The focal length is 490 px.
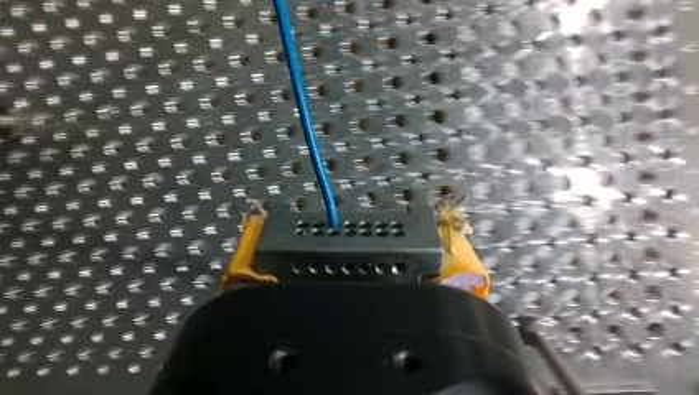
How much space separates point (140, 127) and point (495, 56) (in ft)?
0.641

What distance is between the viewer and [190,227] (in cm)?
28.2

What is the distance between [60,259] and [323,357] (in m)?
0.277

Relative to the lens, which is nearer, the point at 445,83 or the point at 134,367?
the point at 445,83

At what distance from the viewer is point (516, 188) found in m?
0.261

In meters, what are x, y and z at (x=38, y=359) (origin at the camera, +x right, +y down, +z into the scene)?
(-0.190, 0.096, 0.304)

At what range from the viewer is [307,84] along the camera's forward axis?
26.5 centimetres

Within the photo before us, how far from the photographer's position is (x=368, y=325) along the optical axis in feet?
0.254

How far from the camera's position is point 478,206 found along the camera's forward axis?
26.4cm

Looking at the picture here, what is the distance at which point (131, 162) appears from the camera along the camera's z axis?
283 millimetres

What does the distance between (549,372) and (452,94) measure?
0.158 metres

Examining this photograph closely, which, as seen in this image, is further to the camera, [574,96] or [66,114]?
[66,114]

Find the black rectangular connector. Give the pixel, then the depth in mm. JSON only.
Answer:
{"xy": [345, 247], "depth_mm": 110}

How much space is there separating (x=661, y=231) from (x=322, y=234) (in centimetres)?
22.1

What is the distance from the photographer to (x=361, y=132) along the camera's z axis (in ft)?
0.870

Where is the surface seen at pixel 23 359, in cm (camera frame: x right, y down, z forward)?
(-20.0, 9.7, 30.5)

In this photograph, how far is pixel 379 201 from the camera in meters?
0.269

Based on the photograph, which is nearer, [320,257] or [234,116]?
[320,257]
